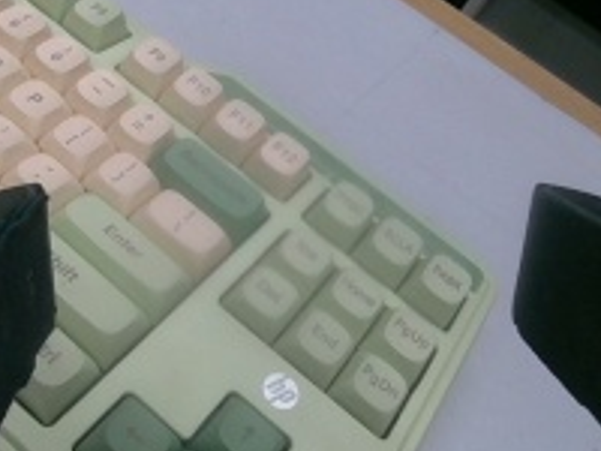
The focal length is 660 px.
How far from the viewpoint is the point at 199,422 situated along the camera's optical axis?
0.160 metres

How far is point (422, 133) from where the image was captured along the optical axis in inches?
13.30

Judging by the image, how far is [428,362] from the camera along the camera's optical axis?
20.0cm

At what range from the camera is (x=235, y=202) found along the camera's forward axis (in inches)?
7.77

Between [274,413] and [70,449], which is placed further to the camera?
[274,413]

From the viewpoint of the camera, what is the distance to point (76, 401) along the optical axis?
15.1cm

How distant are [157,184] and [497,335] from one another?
149 mm

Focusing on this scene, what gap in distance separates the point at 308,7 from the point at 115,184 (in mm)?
228

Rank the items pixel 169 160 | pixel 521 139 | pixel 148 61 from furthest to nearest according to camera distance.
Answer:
pixel 521 139
pixel 148 61
pixel 169 160

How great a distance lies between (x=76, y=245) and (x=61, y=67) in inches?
2.60

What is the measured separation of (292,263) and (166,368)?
0.049 metres

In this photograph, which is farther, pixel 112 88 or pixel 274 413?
pixel 112 88

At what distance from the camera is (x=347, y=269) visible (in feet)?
0.662

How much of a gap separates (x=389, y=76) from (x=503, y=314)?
5.88 inches

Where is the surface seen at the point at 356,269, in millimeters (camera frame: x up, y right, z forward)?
(-13, 16, 199)

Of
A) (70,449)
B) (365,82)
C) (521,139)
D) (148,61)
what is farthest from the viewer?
(521,139)

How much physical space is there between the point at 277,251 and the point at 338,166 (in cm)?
5.5

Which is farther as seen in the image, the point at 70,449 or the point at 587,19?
the point at 587,19

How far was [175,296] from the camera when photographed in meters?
0.176

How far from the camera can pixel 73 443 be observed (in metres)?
0.145

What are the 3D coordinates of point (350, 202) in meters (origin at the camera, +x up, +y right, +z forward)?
(0.007, 0.015, 0.213)

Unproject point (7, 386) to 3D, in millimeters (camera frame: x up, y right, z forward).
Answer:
(-20, -37, 79)

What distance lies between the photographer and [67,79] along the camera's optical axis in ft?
0.665
